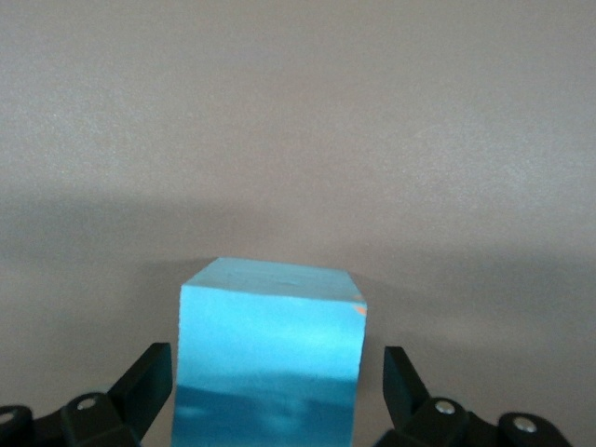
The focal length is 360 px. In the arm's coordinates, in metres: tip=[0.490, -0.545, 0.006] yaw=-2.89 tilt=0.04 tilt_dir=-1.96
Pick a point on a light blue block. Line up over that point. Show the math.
Light blue block: pixel (271, 364)
Going straight down, the gripper lands at: (278, 363)
Offset right in the picture: about 0.000 m
Offset up in the picture: about 0.022 m
Picture right, in the arm's axes = (cos(yaw), sin(yaw)) = (cos(-2.89), sin(-2.89)) = (-0.969, -0.249)
Picture up, in the arm's axes = (-sin(yaw), cos(yaw)) = (0.249, -0.969)
Move = offset right * picture right + offset up * picture up = 0.000 * (-0.969, -0.249) + 0.022 * (0.249, -0.969) = (0.005, -0.021) m
Target = tip + move = (0.490, -0.545) + (0.005, -0.021) = (0.495, -0.566) m
Length of the move = sqrt(0.005^2 + (-0.021)^2) = 0.022 m
Lined up already (within 0.02 m)? 0.022 >= 0.02, so no
